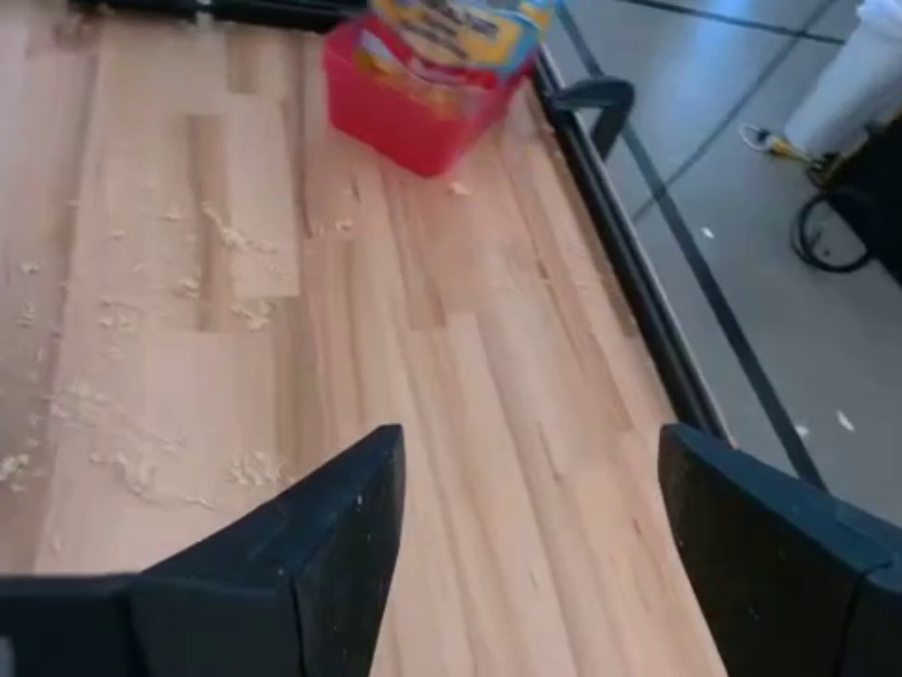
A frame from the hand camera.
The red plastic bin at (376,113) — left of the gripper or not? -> yes
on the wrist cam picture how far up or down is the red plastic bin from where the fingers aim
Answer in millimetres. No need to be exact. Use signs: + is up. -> +54
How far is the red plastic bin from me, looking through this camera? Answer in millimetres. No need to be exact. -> 478
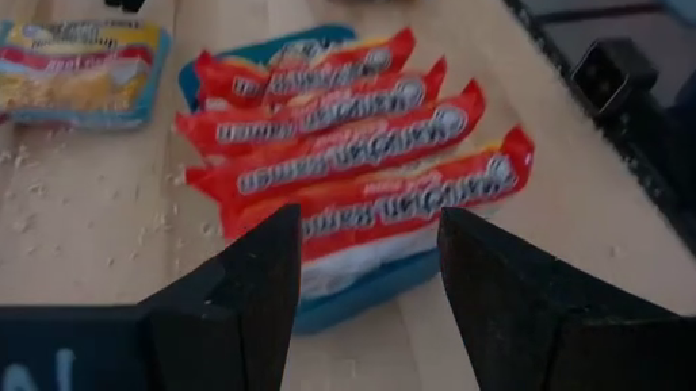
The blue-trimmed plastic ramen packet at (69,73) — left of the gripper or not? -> yes
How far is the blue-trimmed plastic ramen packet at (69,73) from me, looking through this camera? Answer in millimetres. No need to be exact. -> 339
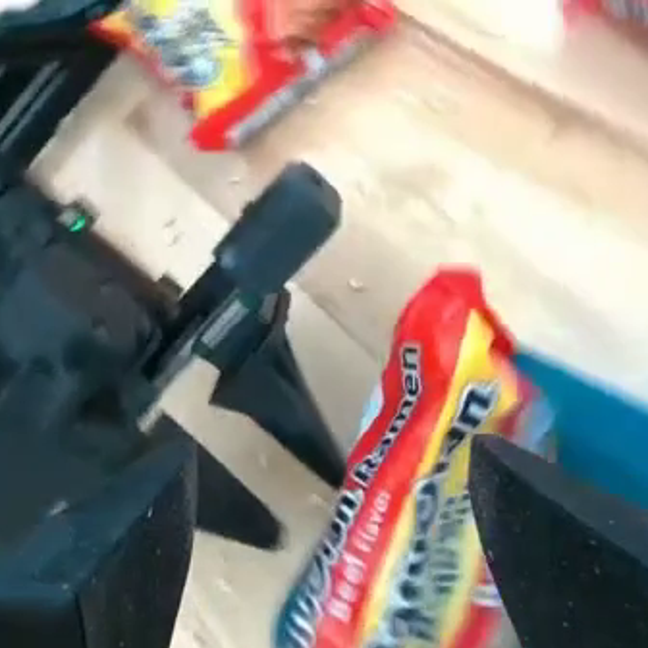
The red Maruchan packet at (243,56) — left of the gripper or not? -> yes
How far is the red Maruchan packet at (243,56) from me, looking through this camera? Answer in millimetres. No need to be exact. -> 318
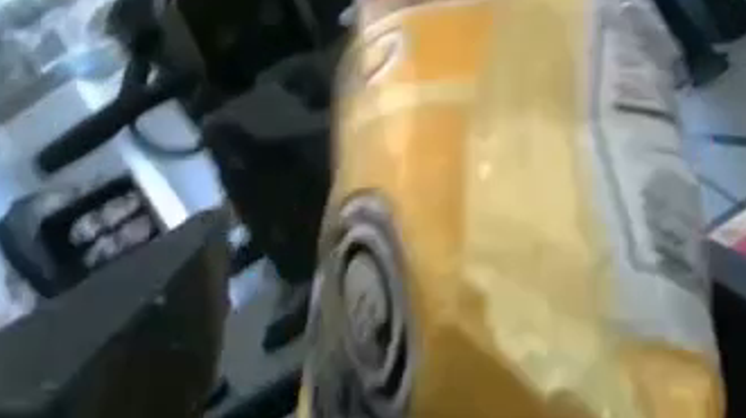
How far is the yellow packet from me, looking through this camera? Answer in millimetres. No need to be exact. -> 66
